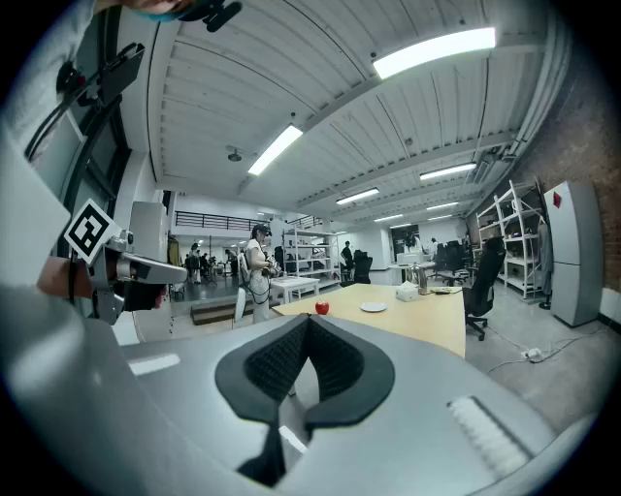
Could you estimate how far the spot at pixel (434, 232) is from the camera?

435 cm from the camera.

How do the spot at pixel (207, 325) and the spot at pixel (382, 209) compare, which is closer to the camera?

The spot at pixel (207, 325) is closer.

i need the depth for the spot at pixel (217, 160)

221 cm, roughly.

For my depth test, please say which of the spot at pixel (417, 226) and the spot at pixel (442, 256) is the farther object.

Probably the spot at pixel (417, 226).

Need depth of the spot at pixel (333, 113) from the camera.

It's about 136 cm away.

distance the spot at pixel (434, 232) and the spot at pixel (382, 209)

Just about 207 cm.

